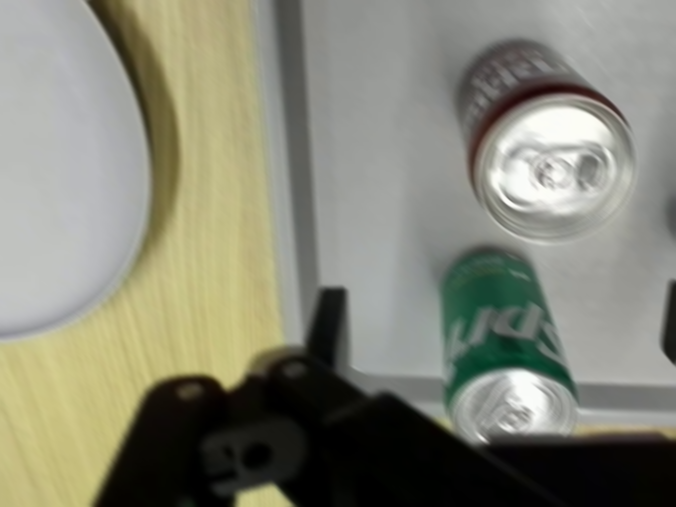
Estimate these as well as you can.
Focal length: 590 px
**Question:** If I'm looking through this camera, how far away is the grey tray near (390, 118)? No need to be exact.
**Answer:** 30 centimeters

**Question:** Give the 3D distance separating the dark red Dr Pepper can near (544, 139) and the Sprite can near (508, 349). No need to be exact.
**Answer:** 9 centimeters

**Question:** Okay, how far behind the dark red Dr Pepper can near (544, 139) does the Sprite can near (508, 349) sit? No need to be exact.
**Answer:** 5 centimeters

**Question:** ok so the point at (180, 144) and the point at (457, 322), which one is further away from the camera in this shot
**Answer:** the point at (180, 144)

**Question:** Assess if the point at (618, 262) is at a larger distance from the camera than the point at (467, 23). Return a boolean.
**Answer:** true

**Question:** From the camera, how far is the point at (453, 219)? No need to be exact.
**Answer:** 32 centimeters

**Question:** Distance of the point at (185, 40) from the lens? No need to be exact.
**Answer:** 30 centimeters

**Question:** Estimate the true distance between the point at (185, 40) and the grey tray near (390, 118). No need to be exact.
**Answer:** 11 centimeters

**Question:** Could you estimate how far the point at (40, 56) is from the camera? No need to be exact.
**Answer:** 31 centimeters

